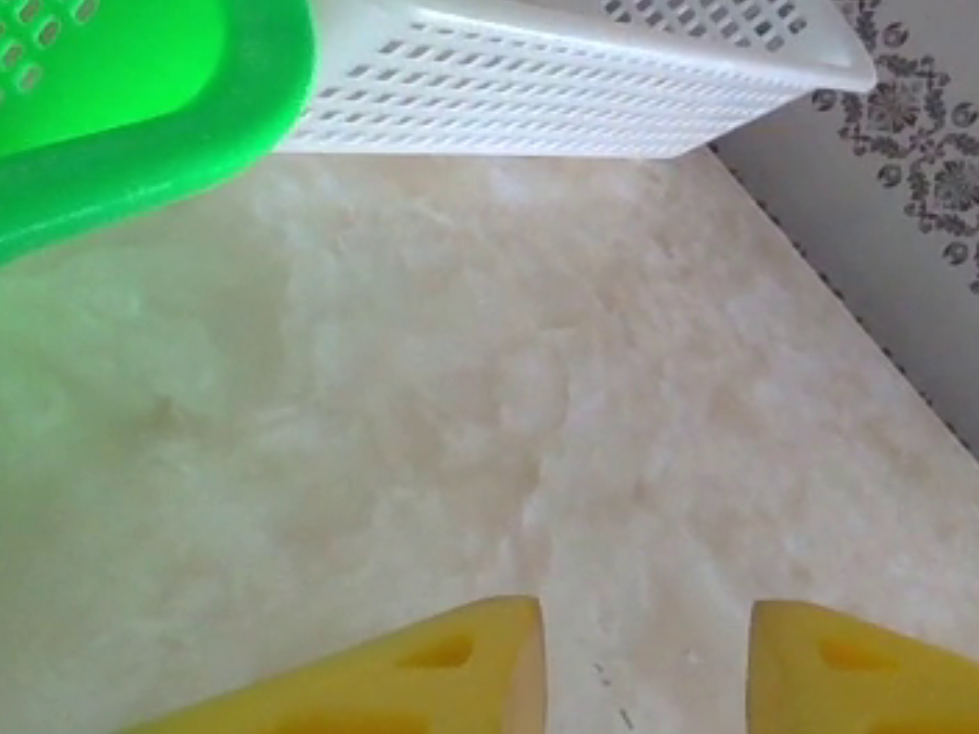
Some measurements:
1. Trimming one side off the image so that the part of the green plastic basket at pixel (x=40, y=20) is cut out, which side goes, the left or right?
left
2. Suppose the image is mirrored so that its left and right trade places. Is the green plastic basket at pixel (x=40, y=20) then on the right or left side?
right
